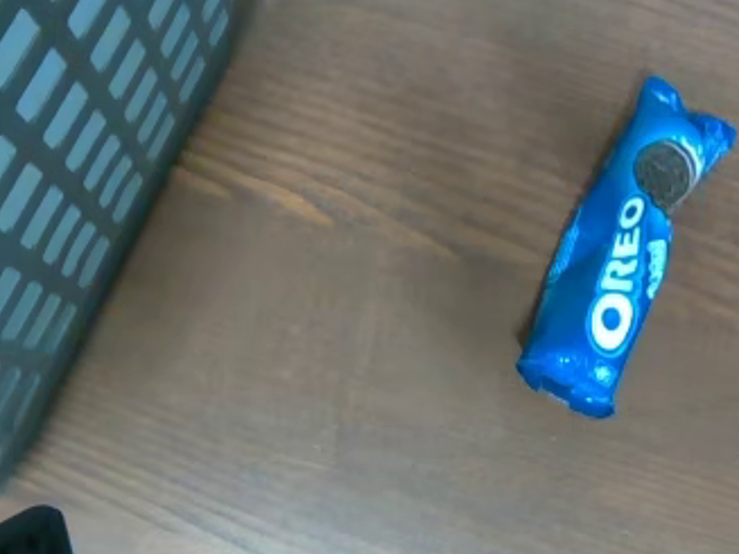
Q: distance between the point at (633, 182) and the point at (703, 16), in millimeters? Leave out the unit. 147
Does the camera see the point at (5, 161) from a shorter distance than the point at (600, 177)? yes
what depth is the point at (249, 475) at
In millimeters, please. Leave out the unit. 389
